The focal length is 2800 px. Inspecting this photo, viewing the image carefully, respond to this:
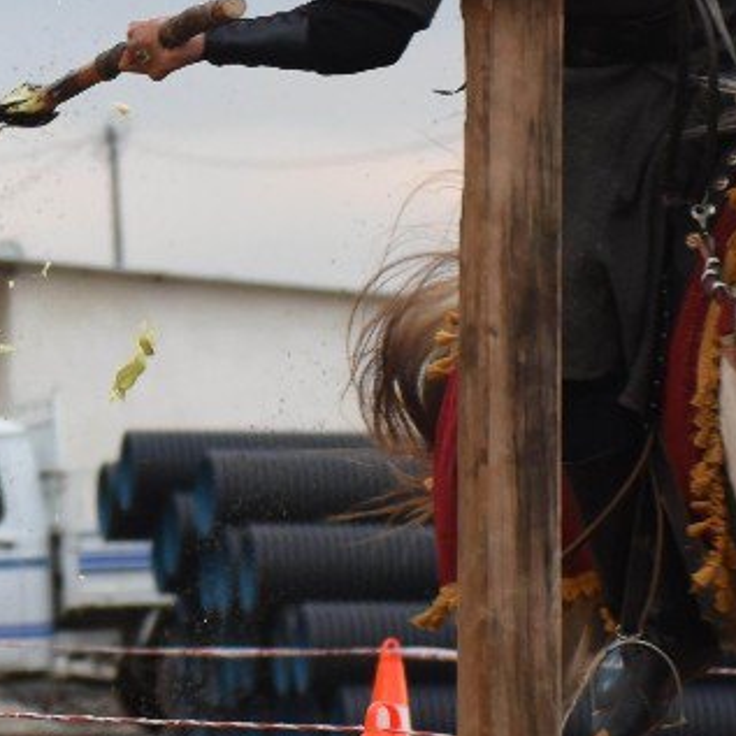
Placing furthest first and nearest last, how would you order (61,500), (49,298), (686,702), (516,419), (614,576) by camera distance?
1. (49,298)
2. (61,500)
3. (686,702)
4. (614,576)
5. (516,419)

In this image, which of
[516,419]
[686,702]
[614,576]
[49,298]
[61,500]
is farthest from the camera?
[49,298]

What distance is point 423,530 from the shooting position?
16416 mm

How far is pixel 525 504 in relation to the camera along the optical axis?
466 centimetres

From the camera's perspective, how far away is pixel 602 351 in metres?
6.29

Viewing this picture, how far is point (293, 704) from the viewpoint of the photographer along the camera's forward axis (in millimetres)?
16155

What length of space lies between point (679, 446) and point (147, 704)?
45.2ft

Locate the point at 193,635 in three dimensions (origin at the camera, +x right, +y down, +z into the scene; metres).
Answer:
(-1.11, 1.69, 17.86)

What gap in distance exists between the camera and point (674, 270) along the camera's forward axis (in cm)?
624

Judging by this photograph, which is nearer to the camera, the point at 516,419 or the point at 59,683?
the point at 516,419

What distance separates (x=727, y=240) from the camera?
6.02 metres

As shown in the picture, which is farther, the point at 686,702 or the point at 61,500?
the point at 61,500

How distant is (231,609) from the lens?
1687 centimetres

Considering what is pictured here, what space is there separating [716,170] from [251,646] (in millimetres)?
10793

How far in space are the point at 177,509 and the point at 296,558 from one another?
5.64 feet

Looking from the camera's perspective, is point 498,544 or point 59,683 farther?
point 59,683

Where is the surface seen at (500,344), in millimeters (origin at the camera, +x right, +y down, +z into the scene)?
(220, -39, 4664)

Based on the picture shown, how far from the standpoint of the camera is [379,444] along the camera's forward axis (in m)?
8.07

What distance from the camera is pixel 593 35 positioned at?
652cm

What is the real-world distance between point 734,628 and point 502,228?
199 cm

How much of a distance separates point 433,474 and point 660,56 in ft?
4.71

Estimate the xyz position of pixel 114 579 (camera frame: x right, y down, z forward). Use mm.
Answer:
(-1892, 1578, 20994)

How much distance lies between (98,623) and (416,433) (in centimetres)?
1353
